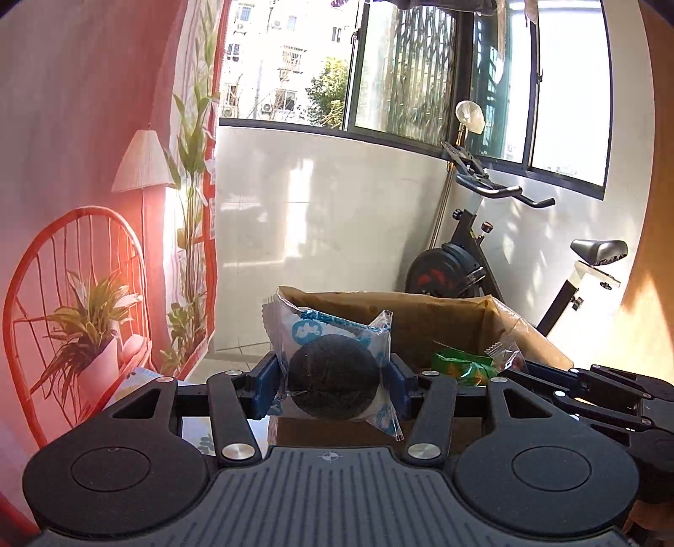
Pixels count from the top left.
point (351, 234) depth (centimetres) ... 152
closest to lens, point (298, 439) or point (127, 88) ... point (298, 439)
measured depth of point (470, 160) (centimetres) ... 128
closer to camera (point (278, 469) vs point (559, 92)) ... point (278, 469)
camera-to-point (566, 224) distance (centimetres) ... 109
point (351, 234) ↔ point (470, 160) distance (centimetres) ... 69
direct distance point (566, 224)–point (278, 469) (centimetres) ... 151
